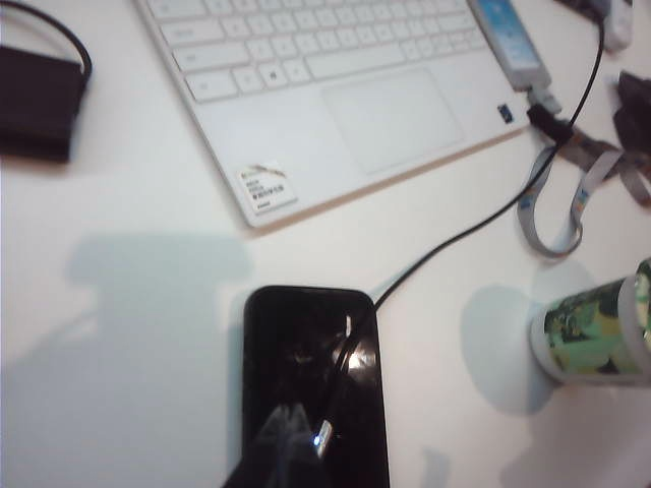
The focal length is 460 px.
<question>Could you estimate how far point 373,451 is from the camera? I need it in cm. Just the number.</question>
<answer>25.3</answer>
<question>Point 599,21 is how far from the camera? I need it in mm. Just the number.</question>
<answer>565</answer>
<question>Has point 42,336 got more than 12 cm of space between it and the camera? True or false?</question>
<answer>true</answer>
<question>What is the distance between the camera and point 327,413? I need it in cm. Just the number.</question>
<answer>24.3</answer>
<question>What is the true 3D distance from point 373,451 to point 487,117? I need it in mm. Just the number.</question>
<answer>290</answer>
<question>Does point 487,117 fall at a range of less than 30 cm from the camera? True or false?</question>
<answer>false</answer>
